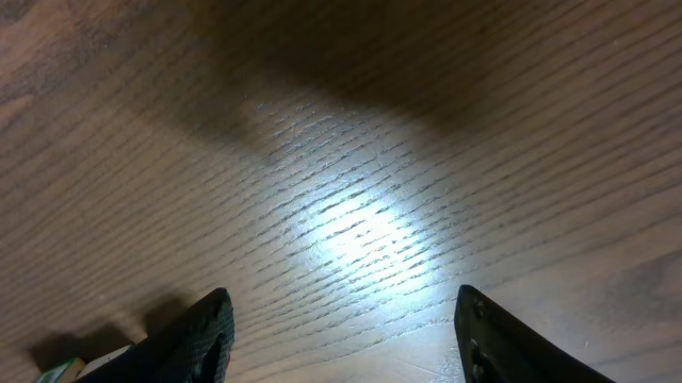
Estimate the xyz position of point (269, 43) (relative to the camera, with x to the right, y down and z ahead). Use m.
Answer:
(-0.023, -0.049, 0.115)

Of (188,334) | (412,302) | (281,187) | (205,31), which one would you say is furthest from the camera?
(412,302)

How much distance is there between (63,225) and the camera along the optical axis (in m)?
0.14

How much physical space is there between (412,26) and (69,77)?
120 mm

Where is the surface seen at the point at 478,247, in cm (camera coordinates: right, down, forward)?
(5.9, 2.4, 14.4)

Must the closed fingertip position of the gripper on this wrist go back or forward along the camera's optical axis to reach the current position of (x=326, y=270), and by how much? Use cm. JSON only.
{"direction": "forward", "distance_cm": 5.6}

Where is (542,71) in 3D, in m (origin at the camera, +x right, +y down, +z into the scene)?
(0.069, -0.040, 0.116)

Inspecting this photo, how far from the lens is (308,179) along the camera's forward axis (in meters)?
0.13

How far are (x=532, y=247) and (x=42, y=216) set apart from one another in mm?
205

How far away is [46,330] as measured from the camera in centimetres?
17.0

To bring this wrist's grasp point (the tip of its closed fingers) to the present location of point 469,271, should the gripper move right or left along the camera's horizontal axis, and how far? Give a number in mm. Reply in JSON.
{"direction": "right", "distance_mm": 57}

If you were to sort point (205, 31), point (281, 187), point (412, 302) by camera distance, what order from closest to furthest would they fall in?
point (205, 31) → point (281, 187) → point (412, 302)

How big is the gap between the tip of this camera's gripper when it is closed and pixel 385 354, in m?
0.09

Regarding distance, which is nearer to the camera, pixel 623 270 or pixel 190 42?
pixel 190 42

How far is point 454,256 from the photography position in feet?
0.48

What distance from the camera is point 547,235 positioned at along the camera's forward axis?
141 millimetres

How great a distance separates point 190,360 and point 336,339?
10.6 cm

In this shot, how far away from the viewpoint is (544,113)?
12.1cm

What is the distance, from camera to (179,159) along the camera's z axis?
0.432 feet

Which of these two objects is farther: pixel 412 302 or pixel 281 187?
pixel 412 302

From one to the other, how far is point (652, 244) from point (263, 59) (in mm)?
170

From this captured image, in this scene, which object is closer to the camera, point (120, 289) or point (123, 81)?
point (123, 81)

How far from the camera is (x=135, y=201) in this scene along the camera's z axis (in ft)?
0.46

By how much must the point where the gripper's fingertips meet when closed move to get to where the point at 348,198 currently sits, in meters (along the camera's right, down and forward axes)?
(0.005, -0.032, 0.042)

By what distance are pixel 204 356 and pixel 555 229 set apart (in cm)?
13.5

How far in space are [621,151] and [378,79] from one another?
94 millimetres

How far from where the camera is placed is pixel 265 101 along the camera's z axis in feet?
0.40
